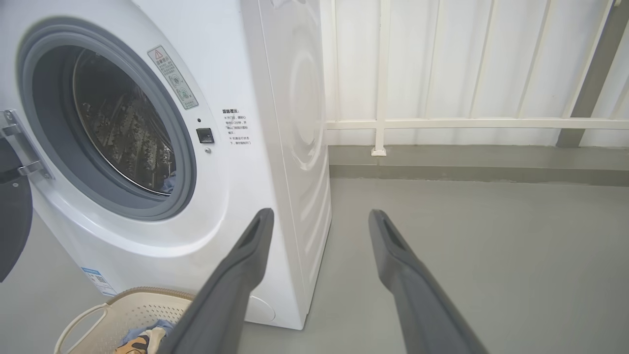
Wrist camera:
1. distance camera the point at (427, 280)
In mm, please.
75 mm.
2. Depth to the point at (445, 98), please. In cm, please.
108.0 cm.
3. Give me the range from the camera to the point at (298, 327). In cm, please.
54.1 cm.
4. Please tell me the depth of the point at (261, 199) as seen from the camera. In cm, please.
36.3 cm.
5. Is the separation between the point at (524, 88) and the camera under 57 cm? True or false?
False.
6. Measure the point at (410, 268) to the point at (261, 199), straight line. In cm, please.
30.5 cm.
